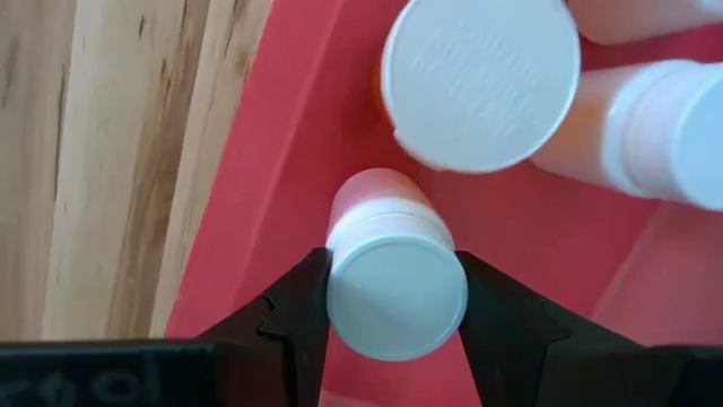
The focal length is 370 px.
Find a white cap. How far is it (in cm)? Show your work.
Position in the image: (480, 58)
Edges: (381, 86), (576, 86)
Size in pixels = 576 - 381 = 195 px
Physical size ~ 4.7 cm
Distance = focal length * physical size / size in pixels = 370 * 4.7 / 195 = 8.9 cm
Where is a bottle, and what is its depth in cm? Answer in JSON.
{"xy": [636, 143], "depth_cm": 9.7}
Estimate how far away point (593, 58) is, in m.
0.150
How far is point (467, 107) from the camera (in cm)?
8.5
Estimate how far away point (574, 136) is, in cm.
12.1
